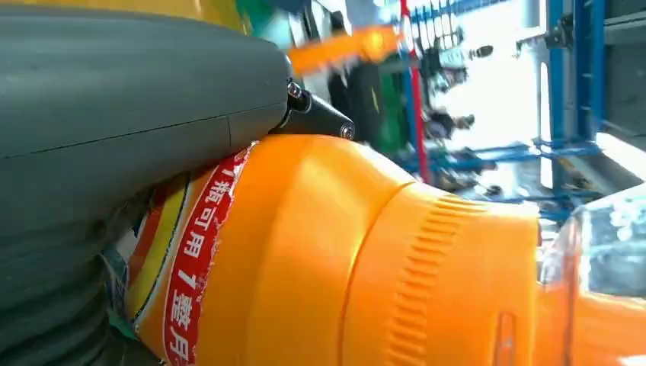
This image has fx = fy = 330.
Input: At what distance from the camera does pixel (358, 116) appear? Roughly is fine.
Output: 983mm.
